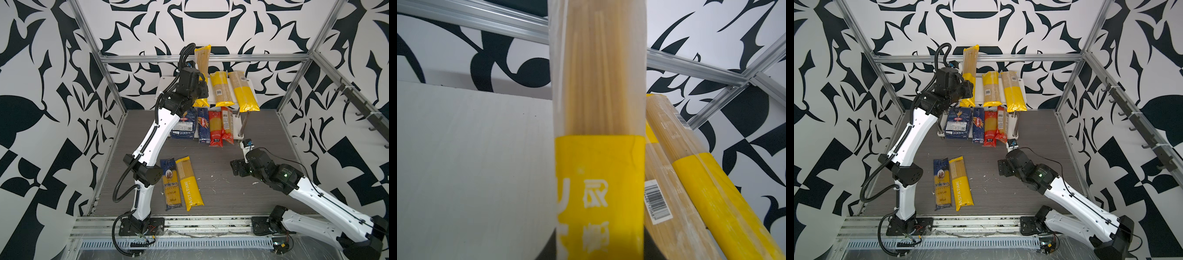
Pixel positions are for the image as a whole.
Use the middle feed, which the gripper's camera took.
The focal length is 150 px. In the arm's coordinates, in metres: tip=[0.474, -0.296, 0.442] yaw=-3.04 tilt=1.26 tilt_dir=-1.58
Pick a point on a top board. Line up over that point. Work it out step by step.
Top board: at (462, 160)
Spot straight below the gripper: (573, 236)
Gap right in the image ~ -0.121 m
Gap up in the image ~ 0.056 m
Image right, in the arm's axes = (cos(yaw), sin(yaw)) = (cos(-3.04), sin(-3.04)) = (-0.995, -0.101)
Image up, in the arm's axes = (-sin(yaw), cos(yaw)) = (0.101, -0.995)
Move = gap right * image right + gap up * image up = -0.121 * (-0.995, -0.101) + 0.056 * (0.101, -0.995) = (0.126, -0.043) m
Target = tip + move = (0.474, -0.296) + (0.126, -0.043) = (0.600, -0.339) m
Distance to move = sqrt(0.126**2 + (-0.043)**2) = 0.133 m
Lined up before moving (within 0.02 m)? 0.133 >= 0.02, so no
